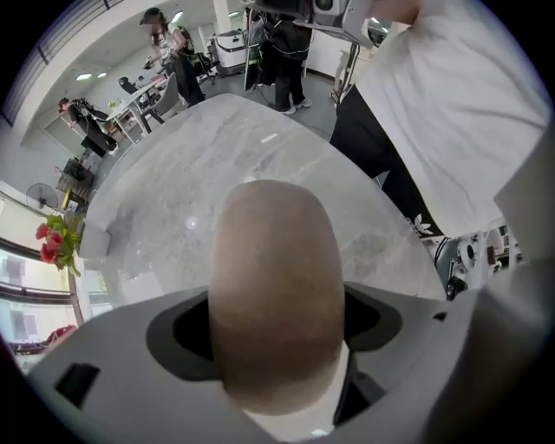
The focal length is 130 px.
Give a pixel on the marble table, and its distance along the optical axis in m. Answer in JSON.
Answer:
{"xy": [217, 164], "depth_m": 0.202}

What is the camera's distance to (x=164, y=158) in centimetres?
21.6

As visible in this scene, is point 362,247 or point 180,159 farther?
point 180,159

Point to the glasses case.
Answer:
(273, 286)

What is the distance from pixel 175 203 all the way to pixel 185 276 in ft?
0.39

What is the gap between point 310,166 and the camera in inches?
7.66

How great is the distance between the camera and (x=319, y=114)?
4.394 feet

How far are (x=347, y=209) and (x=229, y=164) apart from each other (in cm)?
19.8

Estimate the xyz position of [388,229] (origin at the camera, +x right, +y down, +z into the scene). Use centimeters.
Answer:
(16.8, 1.1, 16.4)

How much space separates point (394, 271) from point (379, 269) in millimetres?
28

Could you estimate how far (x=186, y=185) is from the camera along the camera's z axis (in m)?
0.19

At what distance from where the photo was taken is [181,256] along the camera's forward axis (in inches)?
6.31

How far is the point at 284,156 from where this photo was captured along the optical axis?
20.1 centimetres

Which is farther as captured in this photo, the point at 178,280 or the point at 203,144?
the point at 203,144

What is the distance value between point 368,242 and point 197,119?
0.45 meters

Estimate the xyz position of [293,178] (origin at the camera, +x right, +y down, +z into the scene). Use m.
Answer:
(0.023, -0.066, 0.189)

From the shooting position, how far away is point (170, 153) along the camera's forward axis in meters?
0.22

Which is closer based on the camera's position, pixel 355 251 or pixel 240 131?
pixel 355 251

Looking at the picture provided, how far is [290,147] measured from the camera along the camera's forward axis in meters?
0.21
